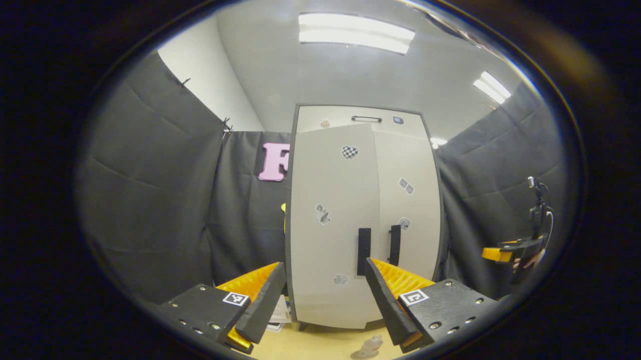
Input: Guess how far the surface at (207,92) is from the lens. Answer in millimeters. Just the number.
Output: 1091
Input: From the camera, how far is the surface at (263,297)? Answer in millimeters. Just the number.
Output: 73
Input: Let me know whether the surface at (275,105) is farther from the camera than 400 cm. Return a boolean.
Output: False
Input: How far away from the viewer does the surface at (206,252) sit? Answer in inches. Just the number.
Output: 27.9
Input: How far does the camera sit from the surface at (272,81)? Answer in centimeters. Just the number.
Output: 170.6
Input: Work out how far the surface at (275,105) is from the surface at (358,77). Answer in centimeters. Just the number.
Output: 134.4
